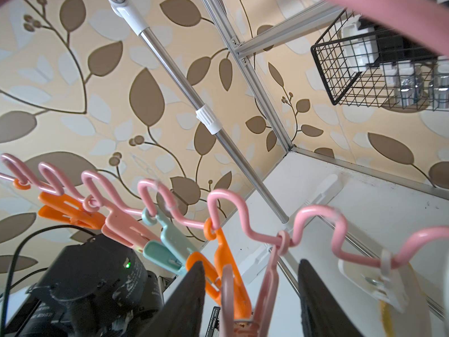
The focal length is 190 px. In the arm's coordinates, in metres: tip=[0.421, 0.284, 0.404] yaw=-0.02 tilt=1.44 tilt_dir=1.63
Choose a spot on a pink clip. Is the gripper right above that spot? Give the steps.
Pink clip: pixel (268, 288)
Going straight down, the gripper lands at: (250, 272)
Offset right in the image ≈ 0.007 m
Offset up in the image ≈ -0.007 m
Image right, in the arm's axes = (cos(yaw), sin(yaw)) = (cos(-0.02), sin(-0.02)) = (1.000, -0.020)
Image up, in the arm's axes = (-sin(yaw), cos(yaw)) = (0.020, 1.000)
Move = offset right × image right + offset up × image up = 0.007 × (1.000, -0.020) + (-0.007) × (0.020, 1.000) = (0.007, -0.007) m
Target = tip + move = (0.421, 0.284) + (0.007, -0.007) = (0.428, 0.277) m
Length of the move = √(0.007² + (-0.007)²) = 0.010 m
Lined up (within 0.02 m)? 0.010 < 0.02, so yes
